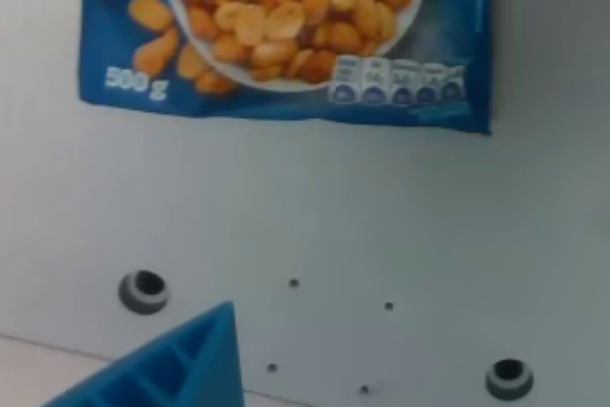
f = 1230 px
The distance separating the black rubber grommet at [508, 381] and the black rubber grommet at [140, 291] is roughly 143 millimeters.
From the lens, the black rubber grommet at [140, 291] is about 463 millimeters away.
